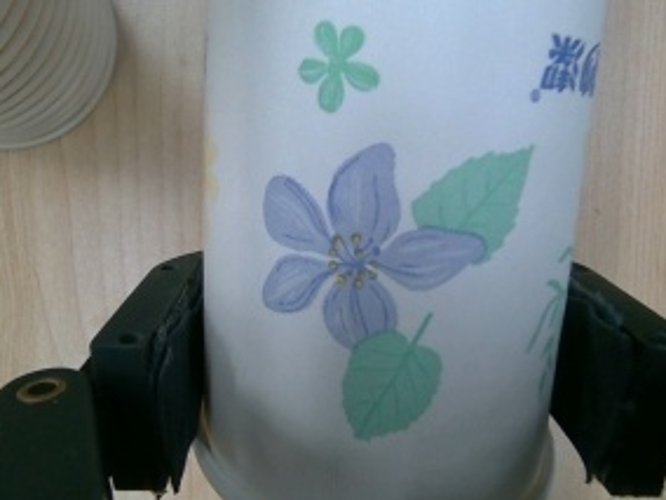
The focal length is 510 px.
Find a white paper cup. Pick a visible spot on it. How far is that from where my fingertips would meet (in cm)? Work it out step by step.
Where the fingertips would meet: at (359, 290), depth ≈ 11.2 cm
White paper cup: at (381, 271), depth ≈ 5.2 cm
Ahead = object depth - fingertip depth = 5.2 - 11.2 = -6.0 cm
Right of the fingertips ≈ -0.3 cm
Down from the fingertips ≈ -0.3 cm
Total distance = √(ahead² + right² + down²) = √((-6.0)² + (-0.3)² + (-0.3)²) = 6.0 cm
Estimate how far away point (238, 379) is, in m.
0.06
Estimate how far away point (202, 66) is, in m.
0.17
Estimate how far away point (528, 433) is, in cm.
6.3
